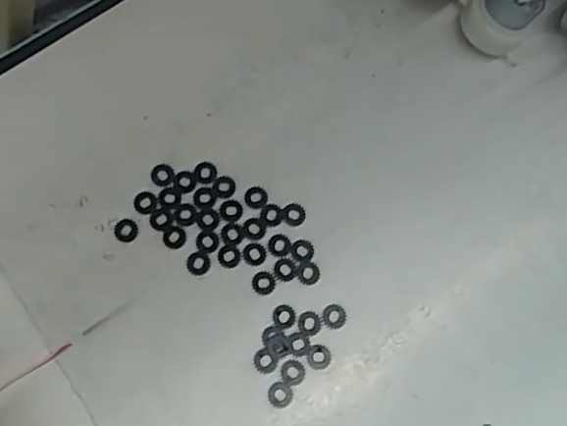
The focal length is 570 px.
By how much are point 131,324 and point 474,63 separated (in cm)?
20.4

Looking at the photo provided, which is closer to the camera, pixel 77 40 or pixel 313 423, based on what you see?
pixel 313 423

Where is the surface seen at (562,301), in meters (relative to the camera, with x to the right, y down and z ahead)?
(0.125, 0.040, 0.253)

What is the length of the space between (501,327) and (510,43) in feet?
0.436

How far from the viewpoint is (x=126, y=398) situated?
0.241m

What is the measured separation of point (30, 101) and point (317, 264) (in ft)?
0.513

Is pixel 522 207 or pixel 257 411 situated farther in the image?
pixel 522 207

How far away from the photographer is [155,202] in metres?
0.259

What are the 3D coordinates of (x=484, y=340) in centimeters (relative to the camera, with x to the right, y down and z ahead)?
(8.8, 5.6, 24.9)

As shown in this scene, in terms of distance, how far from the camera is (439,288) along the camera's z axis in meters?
0.257

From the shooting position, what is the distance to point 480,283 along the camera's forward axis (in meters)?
0.258

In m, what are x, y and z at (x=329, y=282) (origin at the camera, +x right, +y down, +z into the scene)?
(0.020, 0.031, 0.252)

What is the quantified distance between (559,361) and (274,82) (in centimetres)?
18.1

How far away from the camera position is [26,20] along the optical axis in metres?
0.300

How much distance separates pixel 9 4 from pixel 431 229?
0.776 ft

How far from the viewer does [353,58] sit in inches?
10.84

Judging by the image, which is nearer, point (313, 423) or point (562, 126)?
point (313, 423)

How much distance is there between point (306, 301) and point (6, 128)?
163mm

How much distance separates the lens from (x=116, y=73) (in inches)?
10.82

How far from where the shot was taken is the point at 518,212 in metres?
0.269

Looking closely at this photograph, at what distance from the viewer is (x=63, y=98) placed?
10.62 inches
